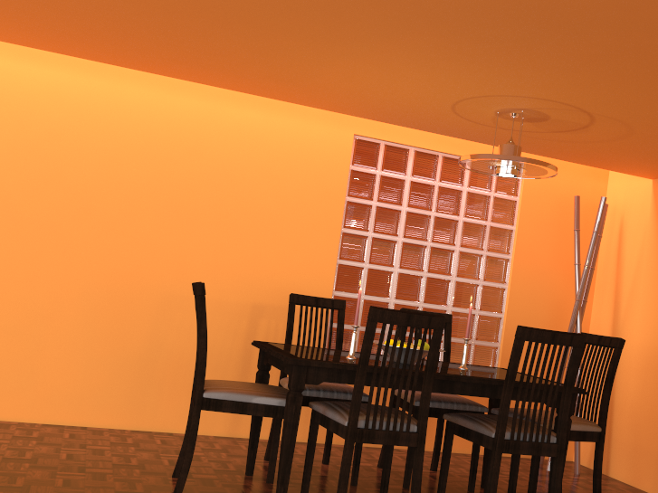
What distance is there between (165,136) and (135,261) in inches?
26.0

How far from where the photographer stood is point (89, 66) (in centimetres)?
408

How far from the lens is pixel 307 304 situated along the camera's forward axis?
3.86 meters

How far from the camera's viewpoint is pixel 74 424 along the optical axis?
13.2ft

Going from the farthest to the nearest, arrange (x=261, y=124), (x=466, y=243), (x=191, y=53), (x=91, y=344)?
1. (x=466, y=243)
2. (x=261, y=124)
3. (x=91, y=344)
4. (x=191, y=53)

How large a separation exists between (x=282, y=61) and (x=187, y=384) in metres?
1.83

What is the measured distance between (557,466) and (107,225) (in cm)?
245

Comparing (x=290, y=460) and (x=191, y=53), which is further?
(x=191, y=53)

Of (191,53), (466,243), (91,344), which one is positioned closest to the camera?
(191,53)

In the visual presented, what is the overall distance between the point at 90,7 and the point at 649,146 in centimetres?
253

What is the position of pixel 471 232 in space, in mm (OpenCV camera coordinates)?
(832, -85, 4668)

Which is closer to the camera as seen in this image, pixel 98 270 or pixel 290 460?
pixel 290 460

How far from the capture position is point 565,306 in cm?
482

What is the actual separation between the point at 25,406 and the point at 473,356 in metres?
2.43

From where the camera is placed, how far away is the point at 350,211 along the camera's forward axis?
4467mm

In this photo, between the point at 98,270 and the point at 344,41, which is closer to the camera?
the point at 344,41

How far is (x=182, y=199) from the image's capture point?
13.8 feet

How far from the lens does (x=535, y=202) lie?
188 inches

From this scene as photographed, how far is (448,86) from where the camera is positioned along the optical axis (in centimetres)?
324

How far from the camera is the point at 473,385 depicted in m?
3.11

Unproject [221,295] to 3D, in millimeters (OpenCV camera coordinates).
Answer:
(-564, 258, 4244)

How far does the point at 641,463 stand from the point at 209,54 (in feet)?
10.0

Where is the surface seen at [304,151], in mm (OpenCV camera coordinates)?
(-131, -514, 4382)
